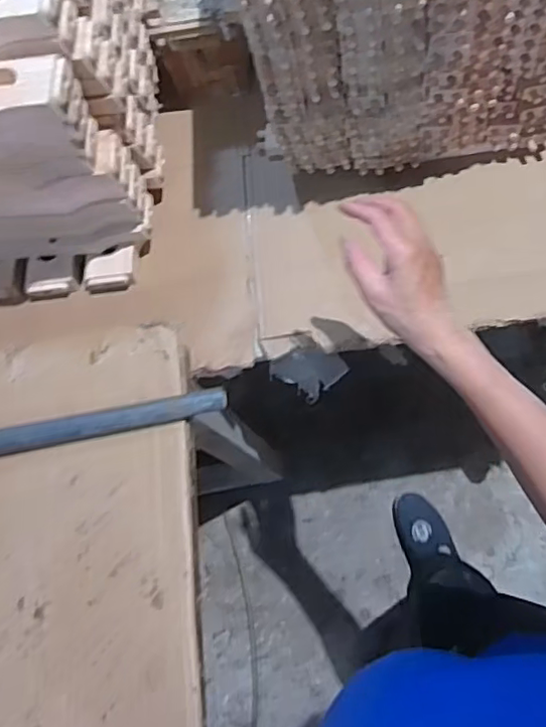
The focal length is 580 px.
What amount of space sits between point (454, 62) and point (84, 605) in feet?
2.036

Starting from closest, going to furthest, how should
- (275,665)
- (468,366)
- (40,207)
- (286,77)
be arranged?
(468,366)
(286,77)
(40,207)
(275,665)

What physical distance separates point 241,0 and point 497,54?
28.2 centimetres

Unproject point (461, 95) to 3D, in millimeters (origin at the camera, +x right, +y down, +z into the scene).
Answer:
(212, -303, 587)

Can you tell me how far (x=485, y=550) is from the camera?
125.8cm

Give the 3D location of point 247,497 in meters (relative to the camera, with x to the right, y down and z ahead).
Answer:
(-0.044, 0.270, 1.329)

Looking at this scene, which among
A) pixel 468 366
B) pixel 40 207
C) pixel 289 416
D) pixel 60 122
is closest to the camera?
pixel 468 366

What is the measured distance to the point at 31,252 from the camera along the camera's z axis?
756 mm

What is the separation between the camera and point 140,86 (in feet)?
2.308

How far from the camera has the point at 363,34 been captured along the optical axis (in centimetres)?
51.5

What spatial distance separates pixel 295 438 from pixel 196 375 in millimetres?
692

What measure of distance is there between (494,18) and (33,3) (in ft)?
1.401

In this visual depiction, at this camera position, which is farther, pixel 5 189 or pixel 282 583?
pixel 282 583

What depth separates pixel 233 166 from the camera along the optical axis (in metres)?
0.788

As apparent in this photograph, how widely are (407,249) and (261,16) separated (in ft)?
0.890

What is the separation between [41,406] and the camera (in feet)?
2.023

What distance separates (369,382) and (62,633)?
2.830 ft

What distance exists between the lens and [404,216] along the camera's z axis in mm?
461

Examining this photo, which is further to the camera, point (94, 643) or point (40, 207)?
point (40, 207)

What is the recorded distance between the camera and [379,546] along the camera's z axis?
1288 mm

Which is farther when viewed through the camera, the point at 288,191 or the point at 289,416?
the point at 289,416

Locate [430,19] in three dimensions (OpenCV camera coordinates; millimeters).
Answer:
(152, -336, 499)

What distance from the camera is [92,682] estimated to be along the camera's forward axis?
0.549 metres
